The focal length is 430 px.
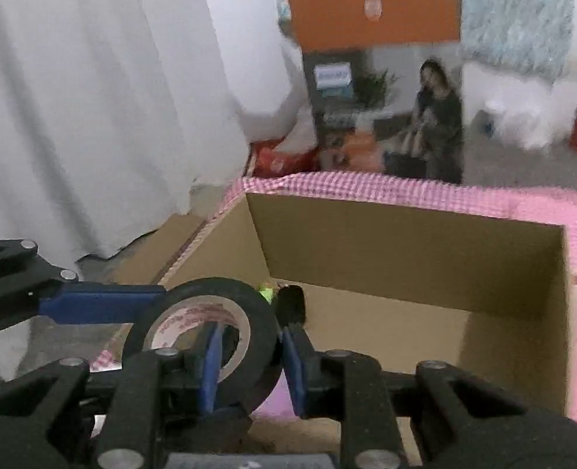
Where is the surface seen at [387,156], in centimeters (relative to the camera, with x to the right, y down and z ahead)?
(27.9, -22.0, 121.9)

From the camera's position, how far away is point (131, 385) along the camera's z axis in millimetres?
81

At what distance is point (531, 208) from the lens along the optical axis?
473 millimetres

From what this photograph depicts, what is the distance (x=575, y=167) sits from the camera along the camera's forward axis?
133.1 centimetres

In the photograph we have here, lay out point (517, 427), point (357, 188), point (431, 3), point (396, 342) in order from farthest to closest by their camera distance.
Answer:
1. point (431, 3)
2. point (357, 188)
3. point (396, 342)
4. point (517, 427)

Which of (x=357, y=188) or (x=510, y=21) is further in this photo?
(x=510, y=21)

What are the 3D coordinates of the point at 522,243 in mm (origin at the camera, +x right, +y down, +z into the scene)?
(187, 6, 320)

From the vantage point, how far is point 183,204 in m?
1.61

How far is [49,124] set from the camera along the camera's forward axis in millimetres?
1175

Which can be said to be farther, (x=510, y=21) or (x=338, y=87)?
(x=510, y=21)

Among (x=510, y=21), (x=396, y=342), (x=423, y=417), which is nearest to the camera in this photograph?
(x=423, y=417)

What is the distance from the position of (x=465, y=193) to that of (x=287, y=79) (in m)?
1.38

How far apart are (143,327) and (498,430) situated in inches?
5.25

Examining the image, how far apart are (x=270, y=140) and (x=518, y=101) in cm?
98.2

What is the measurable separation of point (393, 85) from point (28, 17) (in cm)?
104.6

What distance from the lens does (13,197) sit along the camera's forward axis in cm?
111.1

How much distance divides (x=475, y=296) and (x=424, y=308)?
5.1 centimetres

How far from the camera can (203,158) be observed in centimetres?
171.3

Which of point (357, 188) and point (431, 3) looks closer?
point (357, 188)

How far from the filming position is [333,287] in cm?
44.5

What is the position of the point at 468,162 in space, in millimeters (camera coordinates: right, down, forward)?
(635, -254, 1465)

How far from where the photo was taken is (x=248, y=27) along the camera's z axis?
5.107 ft

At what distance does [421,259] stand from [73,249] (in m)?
1.28
